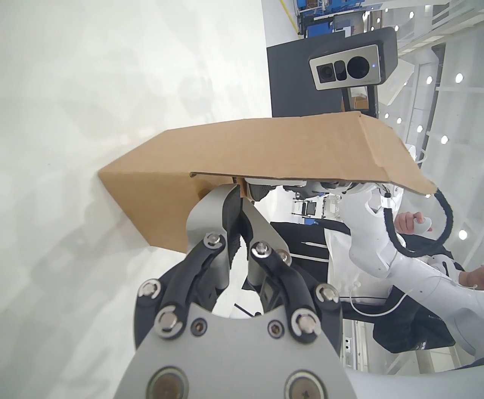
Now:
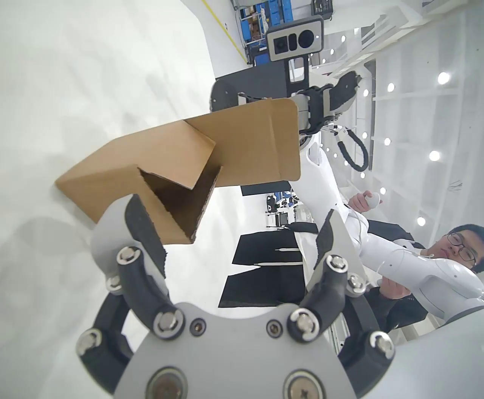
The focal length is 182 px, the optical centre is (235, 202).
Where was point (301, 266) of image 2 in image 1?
[326, 263]
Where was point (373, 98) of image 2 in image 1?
[436, 87]
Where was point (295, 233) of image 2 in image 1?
[325, 230]
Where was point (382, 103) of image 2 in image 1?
[445, 94]
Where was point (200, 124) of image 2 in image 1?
moved
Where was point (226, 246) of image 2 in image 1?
hidden
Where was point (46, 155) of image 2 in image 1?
[87, 140]
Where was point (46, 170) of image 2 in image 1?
[87, 159]
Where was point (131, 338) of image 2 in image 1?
hidden
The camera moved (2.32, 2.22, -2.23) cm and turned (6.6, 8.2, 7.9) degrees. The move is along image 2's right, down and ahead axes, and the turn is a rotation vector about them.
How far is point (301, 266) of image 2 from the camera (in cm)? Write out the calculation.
Match in image 1: (326, 263)
Lens distortion: small
Without the rotation = (326, 263) rotated by (-6.6, -8.2, -7.9) degrees = (307, 271)
Disparity in x = 307 - 301 = 6 px, too small to triangulate
Depth ~ 78.6 cm
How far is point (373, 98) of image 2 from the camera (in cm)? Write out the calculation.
Match in image 1: (436, 87)
Lens distortion: too large to triangulate
Depth ~ 631.8 cm
